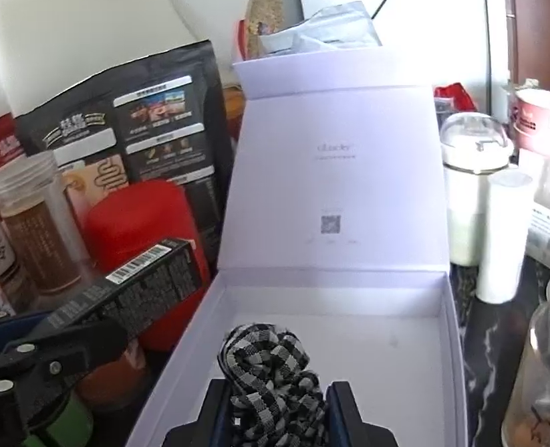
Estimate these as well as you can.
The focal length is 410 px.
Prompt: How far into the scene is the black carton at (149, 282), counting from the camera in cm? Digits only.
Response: 17.6

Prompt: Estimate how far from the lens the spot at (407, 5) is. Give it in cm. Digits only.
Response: 83.6

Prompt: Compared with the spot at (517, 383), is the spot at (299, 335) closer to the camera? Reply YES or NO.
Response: NO

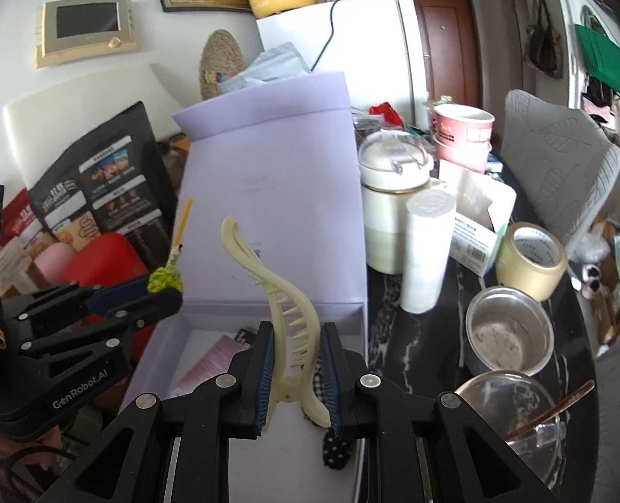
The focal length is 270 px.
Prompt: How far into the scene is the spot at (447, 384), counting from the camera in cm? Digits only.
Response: 20.6

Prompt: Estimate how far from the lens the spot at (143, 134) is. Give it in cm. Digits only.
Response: 24.3

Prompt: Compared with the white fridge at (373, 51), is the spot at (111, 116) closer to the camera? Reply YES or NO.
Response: YES

